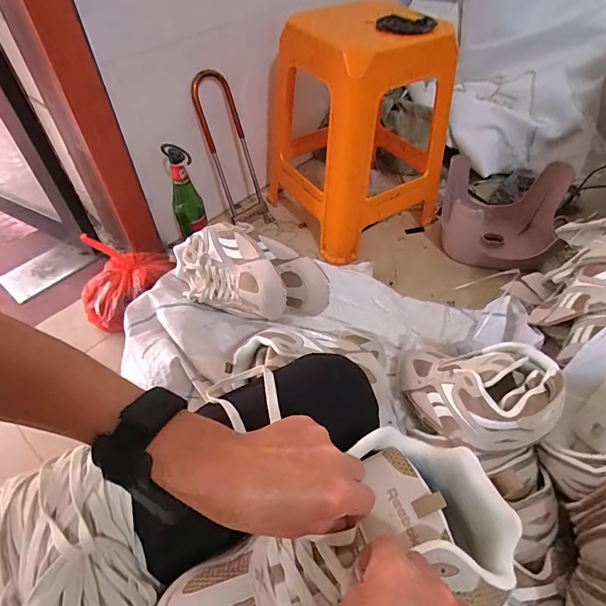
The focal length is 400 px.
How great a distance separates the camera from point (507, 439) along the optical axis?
0.52m

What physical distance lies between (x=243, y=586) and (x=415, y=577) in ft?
0.43

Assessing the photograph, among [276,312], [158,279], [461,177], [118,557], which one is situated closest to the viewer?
[118,557]

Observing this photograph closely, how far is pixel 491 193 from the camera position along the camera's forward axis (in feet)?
3.86

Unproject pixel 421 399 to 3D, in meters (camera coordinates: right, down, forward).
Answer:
(0.196, 0.159, 0.654)

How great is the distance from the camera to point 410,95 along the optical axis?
1248mm

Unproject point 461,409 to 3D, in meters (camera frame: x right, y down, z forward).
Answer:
(0.222, 0.150, 0.555)

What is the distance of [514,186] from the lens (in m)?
1.17

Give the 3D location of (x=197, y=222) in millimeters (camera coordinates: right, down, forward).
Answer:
(-250, -191, 935)

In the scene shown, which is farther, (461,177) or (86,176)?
(461,177)

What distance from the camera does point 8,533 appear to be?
0.28 metres

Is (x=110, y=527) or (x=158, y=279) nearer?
(x=110, y=527)

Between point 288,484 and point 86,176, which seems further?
point 86,176

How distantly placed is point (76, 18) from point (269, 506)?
72.9 cm

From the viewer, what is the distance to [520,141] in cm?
117.9

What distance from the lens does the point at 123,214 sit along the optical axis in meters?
1.01

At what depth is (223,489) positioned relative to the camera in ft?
0.73

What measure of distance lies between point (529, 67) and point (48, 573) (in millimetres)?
1496

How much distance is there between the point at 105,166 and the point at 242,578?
94.0cm

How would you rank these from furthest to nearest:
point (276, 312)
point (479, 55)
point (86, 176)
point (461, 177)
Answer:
1. point (479, 55)
2. point (461, 177)
3. point (86, 176)
4. point (276, 312)

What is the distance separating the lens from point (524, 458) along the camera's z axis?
1.829ft

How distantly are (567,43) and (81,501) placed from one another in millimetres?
1495

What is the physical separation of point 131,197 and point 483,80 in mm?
1066
